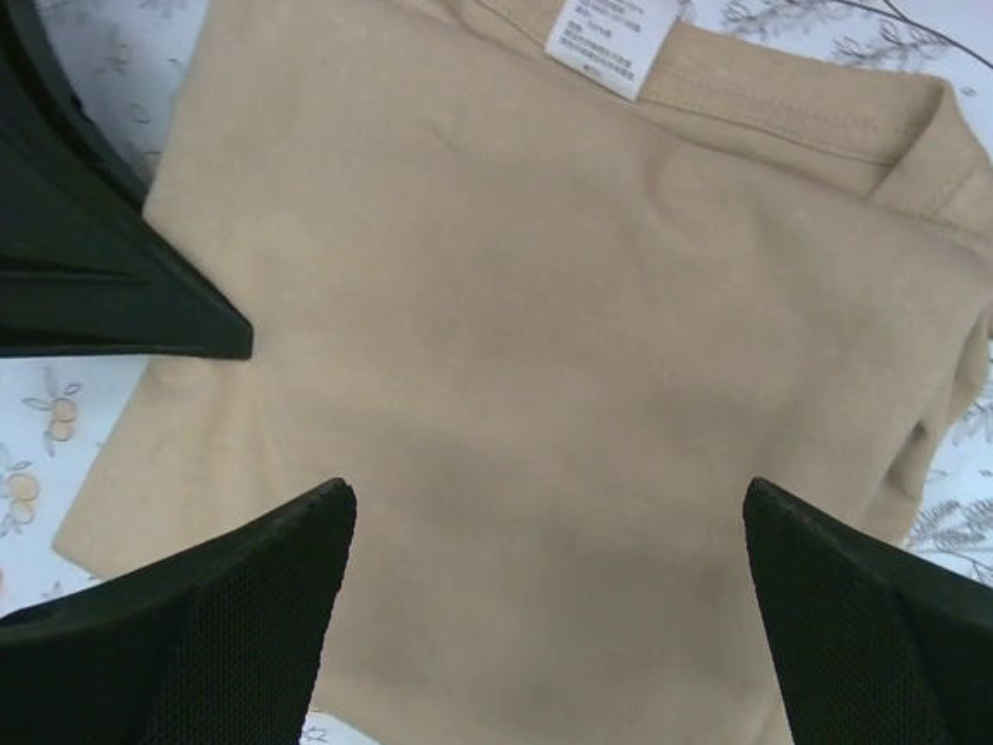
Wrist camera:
Query: Approach-axis distance from fingertips to the tan cloth near (554,309), please.
Result: 0.067m more.
Query: In this picture, the small white label near (611,30) is left of the gripper or right?
Result: Confirmed: right.
Query: What forward distance along the approach axis separates the fingertips from the small white label near (611,30)?
Result: About 0.134m.
